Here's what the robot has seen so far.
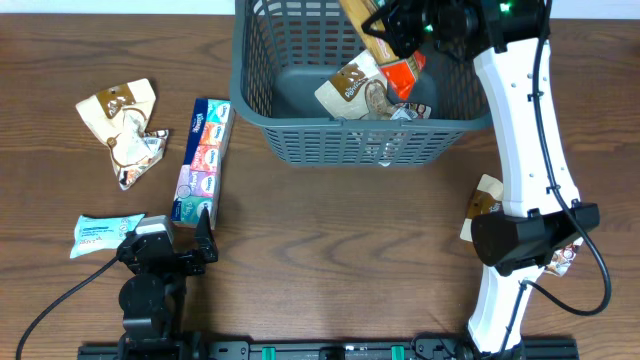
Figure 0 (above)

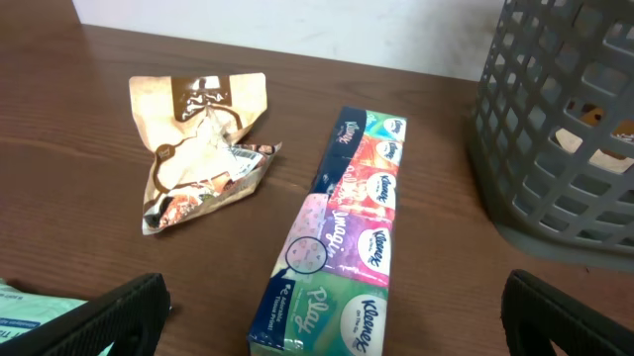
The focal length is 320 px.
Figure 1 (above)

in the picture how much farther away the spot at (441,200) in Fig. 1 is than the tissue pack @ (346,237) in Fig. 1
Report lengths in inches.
4.7 inches
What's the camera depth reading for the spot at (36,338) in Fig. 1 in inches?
2.3 inches
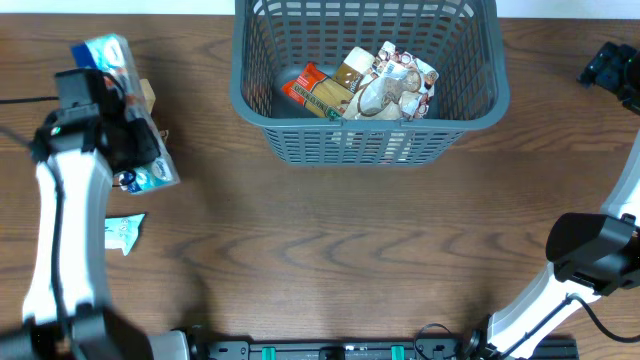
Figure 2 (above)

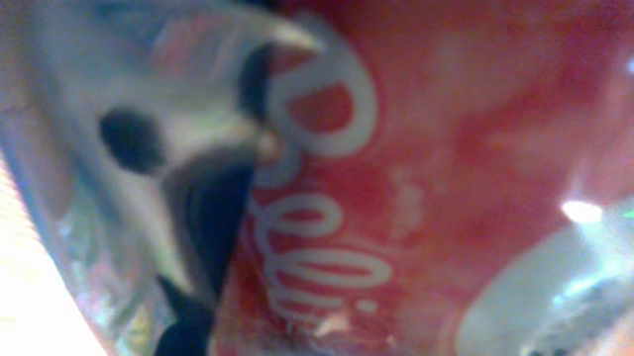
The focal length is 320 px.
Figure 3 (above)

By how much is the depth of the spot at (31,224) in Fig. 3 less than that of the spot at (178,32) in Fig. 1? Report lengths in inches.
14.2 inches
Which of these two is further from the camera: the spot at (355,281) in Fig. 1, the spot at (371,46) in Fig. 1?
the spot at (371,46) in Fig. 1
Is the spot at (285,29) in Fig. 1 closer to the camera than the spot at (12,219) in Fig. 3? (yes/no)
no
